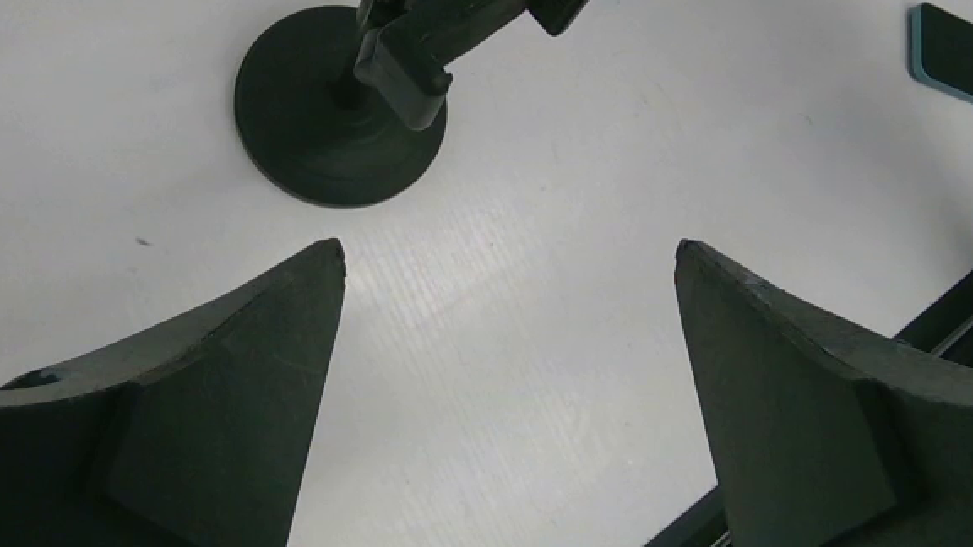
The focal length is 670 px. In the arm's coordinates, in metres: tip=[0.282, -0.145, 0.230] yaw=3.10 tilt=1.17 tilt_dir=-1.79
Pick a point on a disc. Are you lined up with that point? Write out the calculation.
Disc: pixel (333, 147)
Going straight down, the gripper lands at: (355, 307)
Offset right in the image: about -0.017 m
Offset up in the image: about 0.080 m
Image right, in the arm's axes = (cos(yaw), sin(yaw)) = (cos(3.10), sin(3.10)) = (-0.999, 0.042)
Image up, in the arm's axes = (-sin(yaw), cos(yaw)) = (-0.042, -0.999)
Move = offset right * image right + offset up * image up = -0.017 * (-0.999, 0.042) + 0.080 * (-0.042, -0.999) = (0.014, -0.081) m
Goal = tip + move = (0.282, -0.145) + (0.014, -0.081) = (0.296, -0.226) m
Distance to move = sqrt(0.014^2 + (-0.081)^2) = 0.082 m
Lined up (within 0.02 m)? 0.082 >= 0.02, so no
